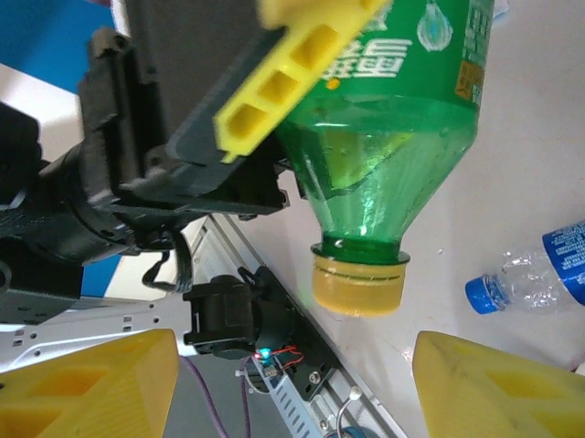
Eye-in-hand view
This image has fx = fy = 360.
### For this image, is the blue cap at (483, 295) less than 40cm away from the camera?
Yes.

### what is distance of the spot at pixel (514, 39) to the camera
35.9cm.

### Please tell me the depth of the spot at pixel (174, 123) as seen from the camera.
7.8cm.

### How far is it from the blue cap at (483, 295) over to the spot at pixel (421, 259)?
8.6cm.

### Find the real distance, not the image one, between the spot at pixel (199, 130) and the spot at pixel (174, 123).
0.6cm.

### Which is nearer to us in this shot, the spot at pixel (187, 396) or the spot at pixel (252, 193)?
The spot at pixel (252, 193).

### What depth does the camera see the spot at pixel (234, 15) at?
7.0cm.

